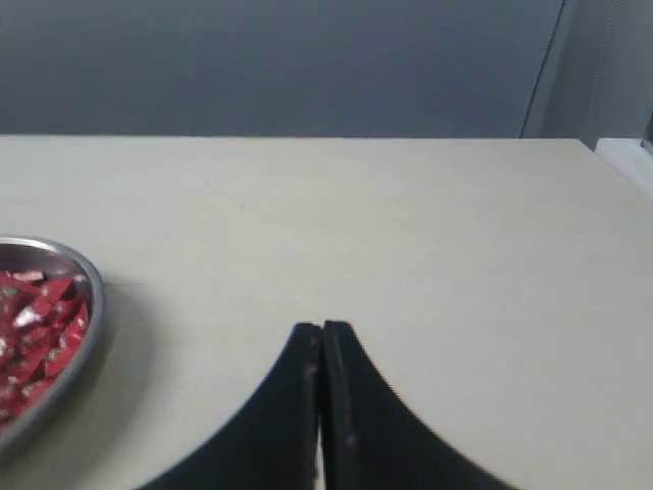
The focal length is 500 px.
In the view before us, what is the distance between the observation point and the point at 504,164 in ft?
2.02

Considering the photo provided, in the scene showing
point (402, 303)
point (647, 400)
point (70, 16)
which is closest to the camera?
point (647, 400)

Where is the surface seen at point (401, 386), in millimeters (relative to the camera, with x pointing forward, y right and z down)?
(341, 52, 110)

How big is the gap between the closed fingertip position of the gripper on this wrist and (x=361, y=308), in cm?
28.7

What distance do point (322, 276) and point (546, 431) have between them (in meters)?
0.20

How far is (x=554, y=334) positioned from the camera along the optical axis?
381 mm

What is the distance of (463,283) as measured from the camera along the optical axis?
1.411ft

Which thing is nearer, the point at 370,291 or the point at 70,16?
the point at 370,291

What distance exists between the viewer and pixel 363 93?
35.56 inches

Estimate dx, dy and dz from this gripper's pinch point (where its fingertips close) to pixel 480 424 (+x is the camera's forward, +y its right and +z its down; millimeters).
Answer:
(198, 98, 94)

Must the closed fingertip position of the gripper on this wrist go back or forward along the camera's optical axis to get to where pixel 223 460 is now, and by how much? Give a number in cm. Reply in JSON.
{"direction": "back", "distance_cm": 5.6}

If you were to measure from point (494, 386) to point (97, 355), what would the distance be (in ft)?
0.92

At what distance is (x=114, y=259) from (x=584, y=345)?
0.39 m

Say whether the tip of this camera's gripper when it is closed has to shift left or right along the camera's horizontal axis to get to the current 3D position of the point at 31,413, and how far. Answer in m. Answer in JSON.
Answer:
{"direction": "left", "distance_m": 0.156}

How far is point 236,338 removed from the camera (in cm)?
37.7

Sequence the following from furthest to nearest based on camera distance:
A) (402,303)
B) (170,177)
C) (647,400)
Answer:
(170,177), (402,303), (647,400)

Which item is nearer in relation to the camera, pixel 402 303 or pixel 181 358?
pixel 181 358

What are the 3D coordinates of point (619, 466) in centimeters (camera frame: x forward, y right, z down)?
(29.5, 17.2, 14.1)

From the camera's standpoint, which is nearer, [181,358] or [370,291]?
[181,358]

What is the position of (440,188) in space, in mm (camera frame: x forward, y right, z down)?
(568, 130, -39)

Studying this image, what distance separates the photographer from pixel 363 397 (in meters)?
0.08

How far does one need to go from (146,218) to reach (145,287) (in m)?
0.11

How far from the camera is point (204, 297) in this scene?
41.4cm

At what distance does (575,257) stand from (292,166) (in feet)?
1.06

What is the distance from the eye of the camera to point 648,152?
2.097 ft

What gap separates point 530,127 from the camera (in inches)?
38.27

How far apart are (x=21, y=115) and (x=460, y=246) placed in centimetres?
78.5
